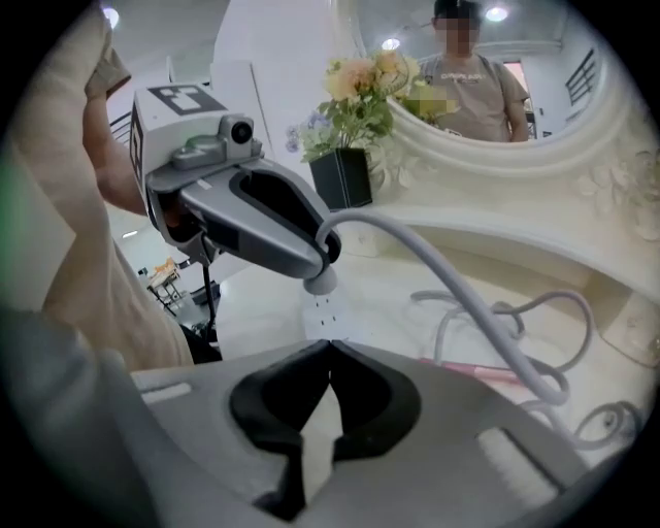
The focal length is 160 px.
Prompt: Please report the distance between the lens and the spot at pixel <282, 290>. [cm] Answer in JSON.
Response: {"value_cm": 30.2}

Prompt: Please report the distance between the lens and the spot at pixel <421, 219>. [cm] Answer in JSON.
Response: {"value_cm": 19.0}

Prompt: Please report the distance between the lens and the spot at pixel <291, 129>. [cm] Answer in JSON.
Response: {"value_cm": 37.0}

Prompt: Please report the distance between the lens and the spot at pixel <246, 289>. [cm] Answer in JSON.
Response: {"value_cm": 34.6}

Prompt: Please report the distance between the lens and the spot at pixel <254, 225>. [cm] Answer in JSON.
Response: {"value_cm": 7.6}

Prompt: Please report the distance between the lens and the spot at pixel <340, 262>. [cm] Answer in JSON.
Response: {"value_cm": 32.9}

Prompt: what depth is the spot at pixel <279, 283> at
[cm] Answer in JSON.
Response: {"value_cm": 32.7}

